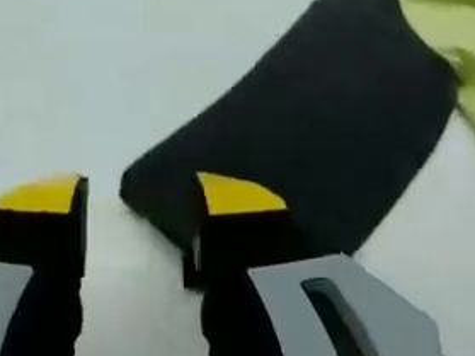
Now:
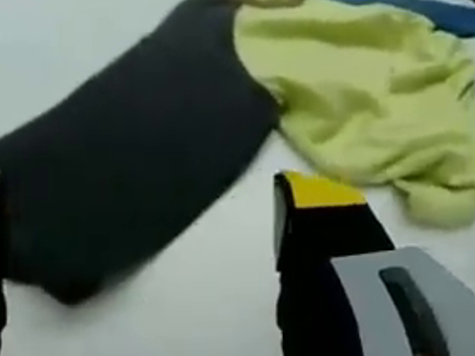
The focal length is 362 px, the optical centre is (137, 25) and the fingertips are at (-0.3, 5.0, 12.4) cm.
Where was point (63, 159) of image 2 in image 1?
[264, 141]
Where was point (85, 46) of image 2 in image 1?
[255, 12]
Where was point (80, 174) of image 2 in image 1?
[284, 157]
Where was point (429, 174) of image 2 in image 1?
out of view
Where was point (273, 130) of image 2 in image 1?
[455, 103]
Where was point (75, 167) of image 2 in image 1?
[278, 150]
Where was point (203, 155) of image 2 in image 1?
[398, 132]
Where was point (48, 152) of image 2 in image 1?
[243, 131]
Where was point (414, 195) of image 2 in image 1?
out of view
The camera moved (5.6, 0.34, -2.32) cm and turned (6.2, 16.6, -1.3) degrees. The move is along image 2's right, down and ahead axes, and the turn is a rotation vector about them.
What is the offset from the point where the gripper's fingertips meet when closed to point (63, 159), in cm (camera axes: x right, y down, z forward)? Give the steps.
Match in image 1: (264, 141)
Lens distortion: too large to triangulate
Estimated depth ≈ 20.3 cm
Right of the camera ≈ -4.4 cm
Down from the camera ≈ 8.0 cm
Offset = (right, down, depth) - fingertips = (-4.4, 8.0, 20.3) - (-0.3, 5.0, 12.4) = (-4.1, 3.0, 7.9) cm
Is that point where the fingertips would close? no
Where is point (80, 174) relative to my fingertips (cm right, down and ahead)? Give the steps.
Match in image 1: (284, 157)
Lens distortion: too large to triangulate
Estimated depth ≈ 19.5 cm
Right of the camera ≈ -3.3 cm
Down from the camera ≈ 8.6 cm
Offset = (right, down, depth) - fingertips = (-3.3, 8.6, 19.5) - (-0.3, 5.0, 12.4) = (-3.0, 3.6, 7.1) cm
Is that point where the fingertips would close? no
